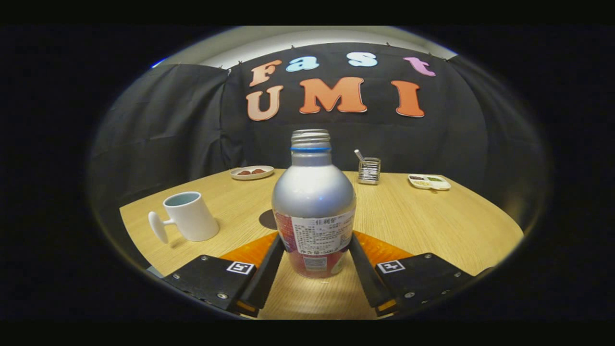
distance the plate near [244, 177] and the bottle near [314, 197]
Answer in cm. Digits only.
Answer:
60.8
